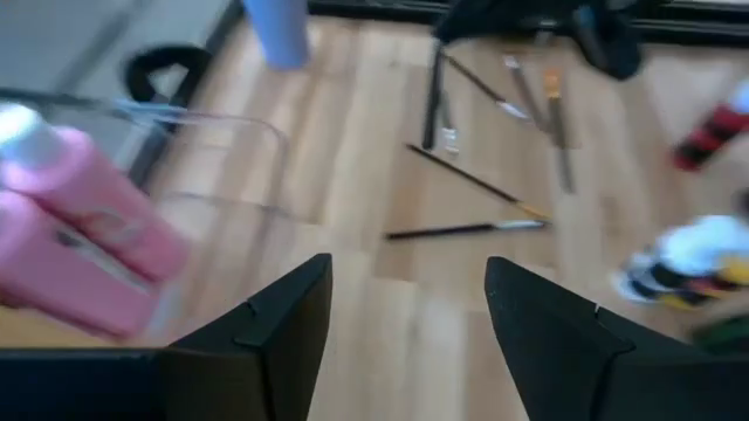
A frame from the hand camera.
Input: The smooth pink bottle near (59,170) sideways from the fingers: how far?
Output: It comes to 19.3 centimeters left.
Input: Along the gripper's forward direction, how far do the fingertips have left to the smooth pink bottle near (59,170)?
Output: Something like 11.3 centimeters.
